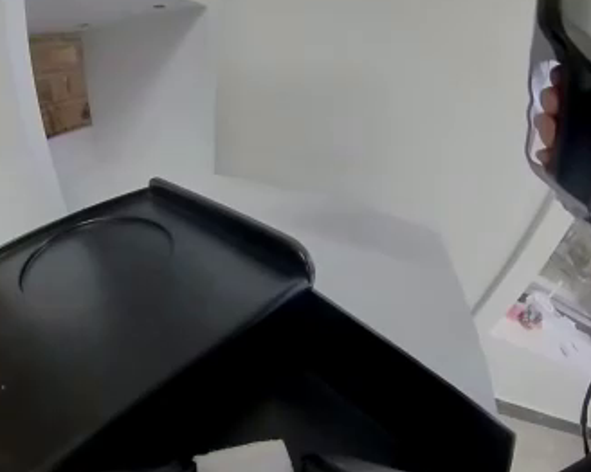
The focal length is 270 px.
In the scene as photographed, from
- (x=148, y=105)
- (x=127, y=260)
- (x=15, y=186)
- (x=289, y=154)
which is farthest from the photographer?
(x=289, y=154)

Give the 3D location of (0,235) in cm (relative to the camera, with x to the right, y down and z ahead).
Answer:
(-22.7, -2.0, 14.7)

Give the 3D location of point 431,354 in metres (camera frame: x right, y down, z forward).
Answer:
(0.114, 0.089, 0.200)

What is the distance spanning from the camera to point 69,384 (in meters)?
0.065

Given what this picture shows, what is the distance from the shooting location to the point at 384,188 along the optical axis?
25.06 inches

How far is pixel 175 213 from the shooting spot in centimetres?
16.3

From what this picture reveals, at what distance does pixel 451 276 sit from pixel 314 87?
444mm

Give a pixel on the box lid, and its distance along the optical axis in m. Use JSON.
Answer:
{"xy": [31, 335], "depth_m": 0.075}

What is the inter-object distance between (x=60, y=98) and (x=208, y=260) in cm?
58.0

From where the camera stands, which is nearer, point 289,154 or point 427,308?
point 427,308

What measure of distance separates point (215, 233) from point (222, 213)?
1.2 cm

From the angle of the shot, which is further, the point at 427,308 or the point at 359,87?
the point at 359,87

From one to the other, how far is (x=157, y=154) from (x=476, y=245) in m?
0.748

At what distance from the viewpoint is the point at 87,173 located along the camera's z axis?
0.413 metres

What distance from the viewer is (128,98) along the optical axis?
0.393 metres

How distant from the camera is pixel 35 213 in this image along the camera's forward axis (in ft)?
0.544

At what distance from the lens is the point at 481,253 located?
26.78 inches

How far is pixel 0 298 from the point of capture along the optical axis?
0.280 feet
